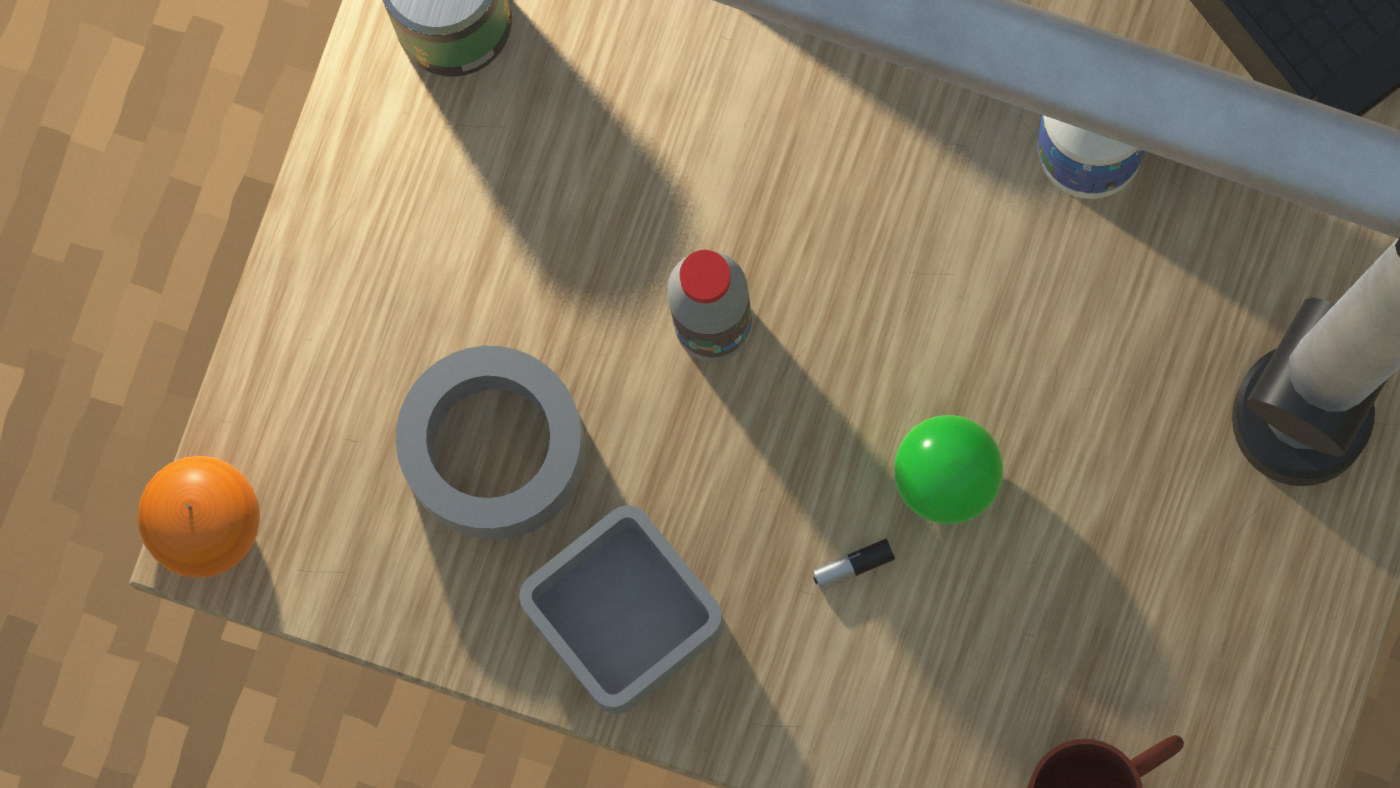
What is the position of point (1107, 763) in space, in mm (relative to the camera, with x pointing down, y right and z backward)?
(225, 248, -2663)

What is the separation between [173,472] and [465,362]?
0.190m

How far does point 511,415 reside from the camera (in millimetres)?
2724

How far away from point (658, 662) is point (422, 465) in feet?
0.618

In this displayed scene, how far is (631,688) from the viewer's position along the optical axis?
104.27 inches

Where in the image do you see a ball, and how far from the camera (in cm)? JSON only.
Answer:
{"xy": [948, 469], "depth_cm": 264.1}

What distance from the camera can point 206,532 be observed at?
2.651 m

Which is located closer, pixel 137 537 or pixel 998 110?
pixel 998 110

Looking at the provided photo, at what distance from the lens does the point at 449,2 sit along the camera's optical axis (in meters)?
2.659

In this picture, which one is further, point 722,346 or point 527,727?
point 527,727

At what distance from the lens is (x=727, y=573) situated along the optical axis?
2701 mm

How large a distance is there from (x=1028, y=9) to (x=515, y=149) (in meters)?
0.682

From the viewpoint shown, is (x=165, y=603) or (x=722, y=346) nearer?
(x=722, y=346)

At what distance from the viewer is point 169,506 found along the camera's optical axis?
2654mm

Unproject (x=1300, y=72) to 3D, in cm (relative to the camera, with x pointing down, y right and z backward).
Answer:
(-20.1, 37.5, -273.1)

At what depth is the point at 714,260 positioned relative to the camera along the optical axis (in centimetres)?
258.3

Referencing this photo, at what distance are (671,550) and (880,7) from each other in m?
0.603

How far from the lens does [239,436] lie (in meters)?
2.728
